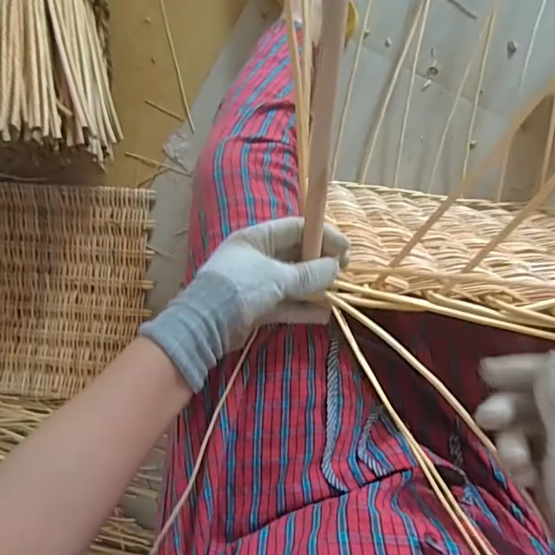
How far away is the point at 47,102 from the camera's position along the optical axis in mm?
567

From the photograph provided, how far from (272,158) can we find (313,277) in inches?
5.61

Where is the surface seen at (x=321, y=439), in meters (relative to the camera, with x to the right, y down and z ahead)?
(0.037, 0.145, 0.402)

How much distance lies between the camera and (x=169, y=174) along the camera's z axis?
2.519ft

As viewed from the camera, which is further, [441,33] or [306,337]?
[441,33]

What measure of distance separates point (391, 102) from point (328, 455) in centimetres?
57.8

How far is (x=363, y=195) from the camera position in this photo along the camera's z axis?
72.1 centimetres

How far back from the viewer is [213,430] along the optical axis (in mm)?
380

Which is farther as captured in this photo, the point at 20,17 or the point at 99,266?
the point at 99,266

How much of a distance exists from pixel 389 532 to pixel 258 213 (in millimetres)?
279

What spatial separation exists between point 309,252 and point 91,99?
43.3cm

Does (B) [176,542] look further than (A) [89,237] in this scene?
No

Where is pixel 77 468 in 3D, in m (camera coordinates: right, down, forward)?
(-0.122, 0.116, 0.256)

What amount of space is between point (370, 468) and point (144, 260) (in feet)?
1.67

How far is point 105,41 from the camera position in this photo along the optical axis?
0.70m

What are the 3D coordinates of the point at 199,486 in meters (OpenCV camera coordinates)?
(-0.067, 0.178, 0.370)

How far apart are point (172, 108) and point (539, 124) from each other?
554 millimetres

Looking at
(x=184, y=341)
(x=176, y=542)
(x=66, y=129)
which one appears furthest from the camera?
(x=66, y=129)

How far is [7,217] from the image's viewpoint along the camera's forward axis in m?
0.74

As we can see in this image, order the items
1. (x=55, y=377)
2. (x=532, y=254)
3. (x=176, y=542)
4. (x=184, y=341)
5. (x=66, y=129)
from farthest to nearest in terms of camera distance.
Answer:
(x=55, y=377) → (x=66, y=129) → (x=532, y=254) → (x=176, y=542) → (x=184, y=341)

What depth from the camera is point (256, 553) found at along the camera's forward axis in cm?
34.5

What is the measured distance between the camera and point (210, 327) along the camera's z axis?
1.054ft

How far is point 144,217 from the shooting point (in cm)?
75.0
